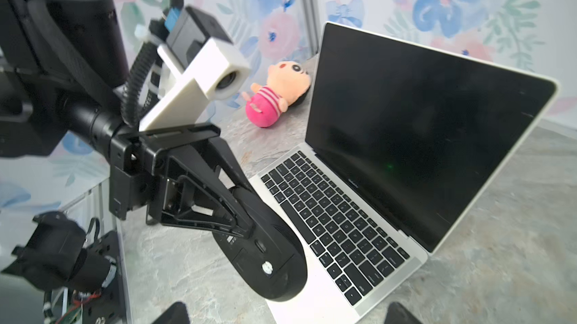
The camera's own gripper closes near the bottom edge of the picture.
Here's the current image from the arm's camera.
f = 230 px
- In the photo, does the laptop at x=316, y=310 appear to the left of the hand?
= no
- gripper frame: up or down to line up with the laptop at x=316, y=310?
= down
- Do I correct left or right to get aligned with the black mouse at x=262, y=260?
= left
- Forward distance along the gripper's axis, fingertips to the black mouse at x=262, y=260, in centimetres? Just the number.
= 7.2
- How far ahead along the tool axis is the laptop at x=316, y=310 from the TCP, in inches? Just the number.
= 5.6
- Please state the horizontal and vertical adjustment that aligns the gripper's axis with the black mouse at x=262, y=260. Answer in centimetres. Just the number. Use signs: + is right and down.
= [-2.2, 4.0]
